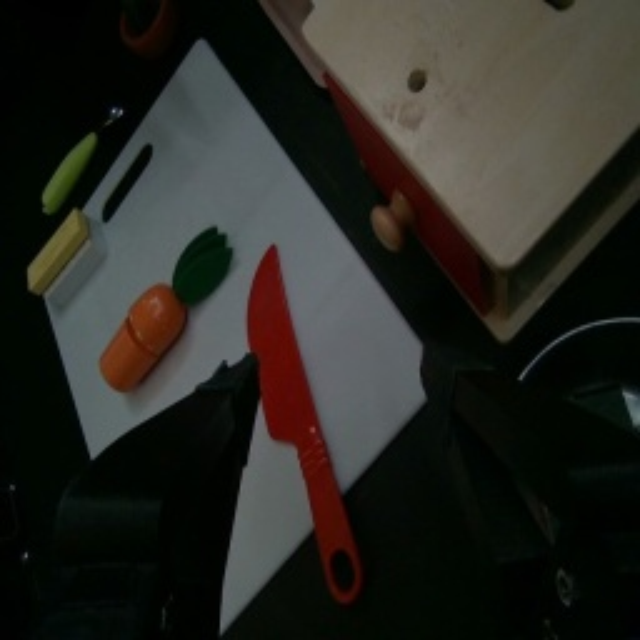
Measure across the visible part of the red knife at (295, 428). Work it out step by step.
Real size ≈ 3.5 cm
Endpoints: (271, 435), (317, 422)
Size in pixels = √((317 - 271)² + (435 - 422)²) = 48 px
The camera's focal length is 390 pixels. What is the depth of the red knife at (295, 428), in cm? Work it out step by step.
Distance = focal length · real size / size in pixels = 390 · 3.5 / 48 = 28.4 cm
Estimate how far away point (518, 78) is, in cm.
15.5
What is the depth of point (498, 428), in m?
0.093
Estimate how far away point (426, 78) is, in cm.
17.2
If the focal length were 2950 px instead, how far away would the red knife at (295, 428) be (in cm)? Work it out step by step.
Distance = focal length · real size / size in pixels = 2950 · 3.5 / 48 = 215.1 cm
